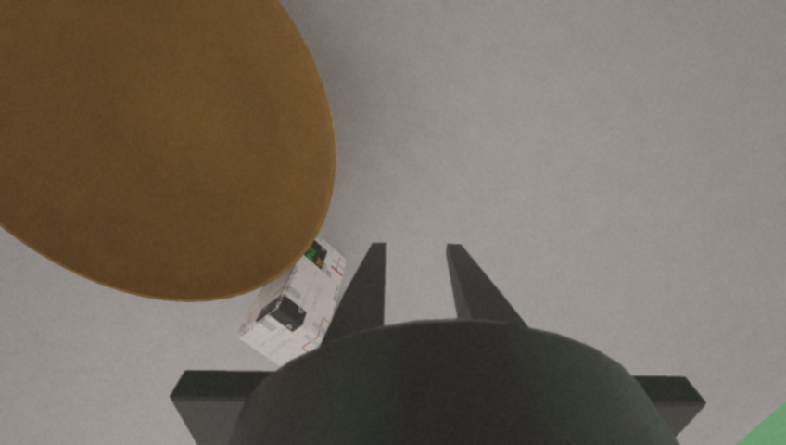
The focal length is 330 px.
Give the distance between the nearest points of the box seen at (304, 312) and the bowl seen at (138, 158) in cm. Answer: 0.5
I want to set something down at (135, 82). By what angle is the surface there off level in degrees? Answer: 0
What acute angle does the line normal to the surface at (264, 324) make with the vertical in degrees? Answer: 0
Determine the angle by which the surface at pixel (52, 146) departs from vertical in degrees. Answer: 44
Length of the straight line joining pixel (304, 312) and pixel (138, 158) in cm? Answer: 14.7
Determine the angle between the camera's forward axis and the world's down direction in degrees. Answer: 28
